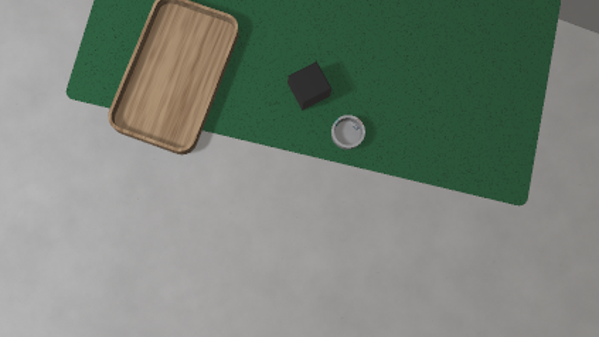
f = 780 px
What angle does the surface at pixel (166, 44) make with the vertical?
90°
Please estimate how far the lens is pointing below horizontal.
81°
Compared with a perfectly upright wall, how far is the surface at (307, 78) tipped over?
90°
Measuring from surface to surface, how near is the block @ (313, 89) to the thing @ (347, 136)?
3 centimetres
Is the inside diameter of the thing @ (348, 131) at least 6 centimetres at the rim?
no
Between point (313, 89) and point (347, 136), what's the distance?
7 centimetres
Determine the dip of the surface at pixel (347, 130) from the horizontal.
1°
